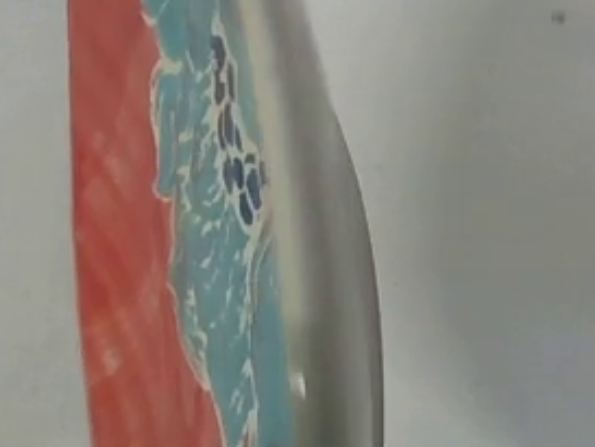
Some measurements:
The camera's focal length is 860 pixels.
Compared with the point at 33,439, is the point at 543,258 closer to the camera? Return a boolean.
True
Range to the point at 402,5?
0.450 m
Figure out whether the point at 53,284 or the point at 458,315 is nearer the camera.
The point at 458,315
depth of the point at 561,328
0.375 m
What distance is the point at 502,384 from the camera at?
0.406 m
